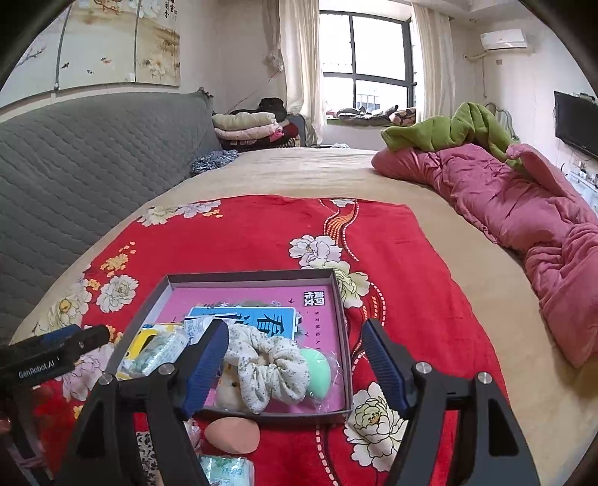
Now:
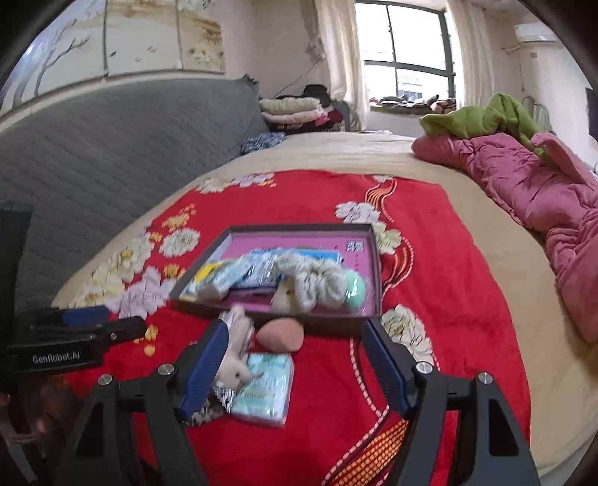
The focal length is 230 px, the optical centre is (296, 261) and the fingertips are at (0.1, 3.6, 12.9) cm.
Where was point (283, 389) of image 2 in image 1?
out of view
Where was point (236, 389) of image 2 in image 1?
out of view
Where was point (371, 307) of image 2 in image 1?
[338, 396]
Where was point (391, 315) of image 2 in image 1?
[365, 397]
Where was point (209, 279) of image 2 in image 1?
[143, 357]
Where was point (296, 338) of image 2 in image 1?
[250, 441]
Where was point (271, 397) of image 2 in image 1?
out of view
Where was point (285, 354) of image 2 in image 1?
[241, 457]
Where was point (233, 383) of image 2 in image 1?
out of view
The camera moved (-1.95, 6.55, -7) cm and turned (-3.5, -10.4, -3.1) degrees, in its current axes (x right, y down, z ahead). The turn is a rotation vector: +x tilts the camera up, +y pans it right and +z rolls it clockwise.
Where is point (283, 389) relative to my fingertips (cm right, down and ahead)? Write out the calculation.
Match in image 1: out of view, so can't triangulate
Depth by eye: about 20.1 cm
Right of the camera: about -1.3 cm
Down from the camera: about 12.5 cm
Offset = (right, down, depth) - fingertips = (-1.3, 12.5, 20.1) - (0.1, 3.6, 12.9) = (-1.4, 8.9, 7.2) cm
Between the fingers? no
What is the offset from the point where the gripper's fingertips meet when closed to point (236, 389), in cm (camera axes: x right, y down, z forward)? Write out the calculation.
Match in image 1: out of view, so can't triangulate
Depth by eye: about 19.2 cm
Right of the camera: about -5.8 cm
Down from the camera: about 12.3 cm
Offset = (right, down, depth) - fingertips = (-5.8, 12.3, 19.2) - (0.1, 3.6, 12.9) = (-5.9, 8.7, 6.3) cm
Between the fingers? no
